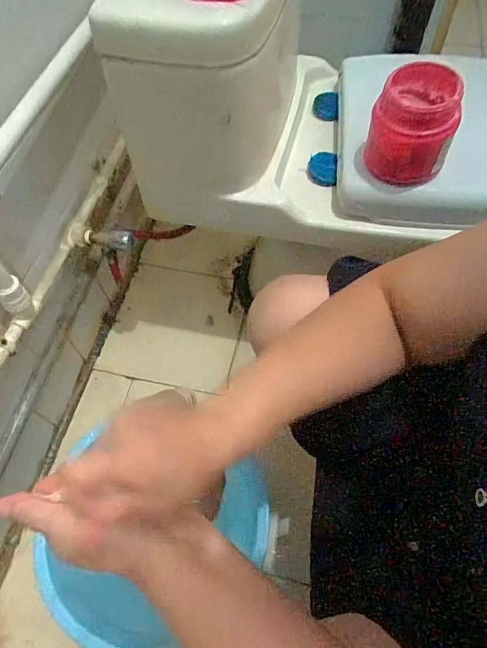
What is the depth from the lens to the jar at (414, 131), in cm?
51.7
